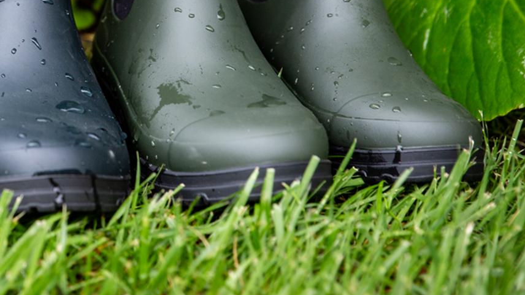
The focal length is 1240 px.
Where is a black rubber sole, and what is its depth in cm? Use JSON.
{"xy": [233, 180], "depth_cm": 64.9}
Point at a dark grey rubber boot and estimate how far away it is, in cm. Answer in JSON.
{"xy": [192, 35], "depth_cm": 71.5}
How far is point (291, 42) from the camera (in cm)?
76.6
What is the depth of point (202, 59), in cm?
70.7
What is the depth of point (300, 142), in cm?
65.6
